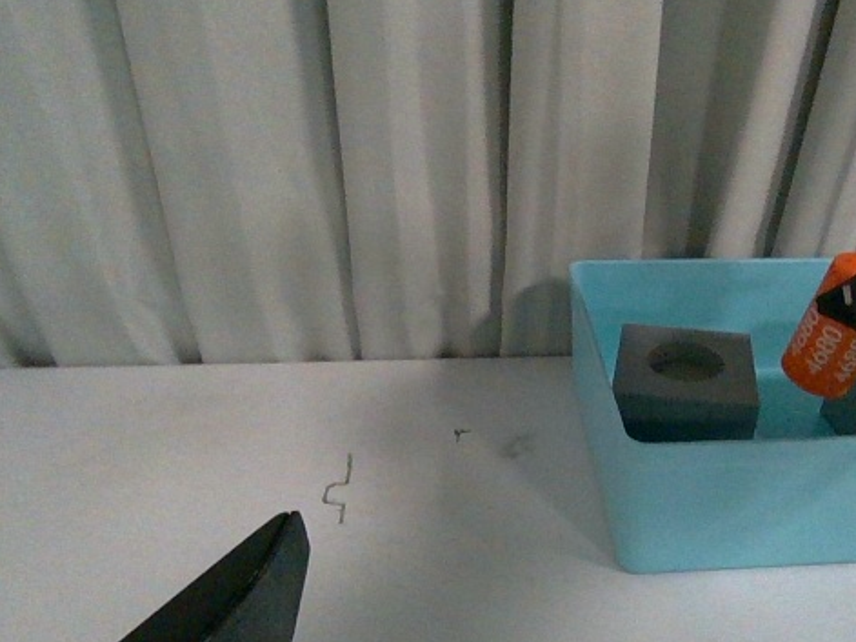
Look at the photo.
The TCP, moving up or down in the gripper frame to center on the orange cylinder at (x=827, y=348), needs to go 116 millimetres down.
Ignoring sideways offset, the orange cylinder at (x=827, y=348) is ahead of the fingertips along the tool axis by 264 millimetres.
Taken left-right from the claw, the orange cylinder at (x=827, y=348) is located 156 millimetres right.
